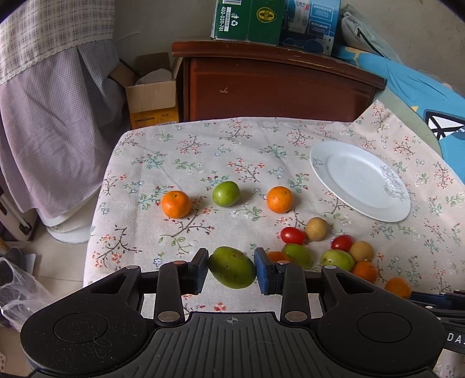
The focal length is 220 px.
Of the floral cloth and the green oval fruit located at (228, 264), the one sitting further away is the floral cloth.
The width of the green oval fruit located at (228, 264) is 0.03 metres.
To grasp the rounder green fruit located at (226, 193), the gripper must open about 0.03 metres.
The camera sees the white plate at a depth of 0.33 metres.
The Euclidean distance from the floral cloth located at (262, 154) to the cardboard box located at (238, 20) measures 0.24 metres.
